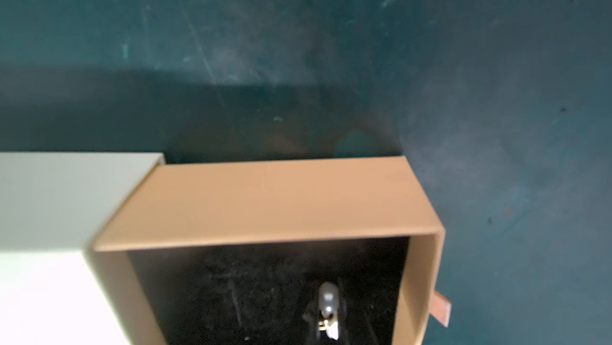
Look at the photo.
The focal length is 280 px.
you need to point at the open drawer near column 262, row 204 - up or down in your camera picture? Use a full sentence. Judging by the wrist camera, the tool tip reaches alignment with the open drawer near column 262, row 204 by moving up.
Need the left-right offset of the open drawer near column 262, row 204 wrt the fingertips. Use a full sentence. The left/right gap between the gripper fingers and the open drawer near column 262, row 204 measures 0.6 inches to the left.
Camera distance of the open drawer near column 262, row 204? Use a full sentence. The open drawer near column 262, row 204 sits 2.9 inches from the camera.
